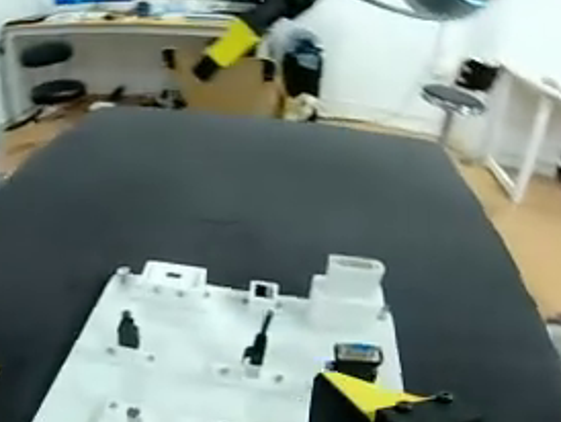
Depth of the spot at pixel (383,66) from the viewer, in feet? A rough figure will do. Around 9 feet.
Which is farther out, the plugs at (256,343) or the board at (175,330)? The board.
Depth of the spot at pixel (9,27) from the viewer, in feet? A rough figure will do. Around 7 feet.
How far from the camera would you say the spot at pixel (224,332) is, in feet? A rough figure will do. Around 1 foot.
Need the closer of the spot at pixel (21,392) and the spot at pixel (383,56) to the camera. The spot at pixel (21,392).
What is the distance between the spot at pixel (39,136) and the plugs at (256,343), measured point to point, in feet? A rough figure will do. Around 8 feet.
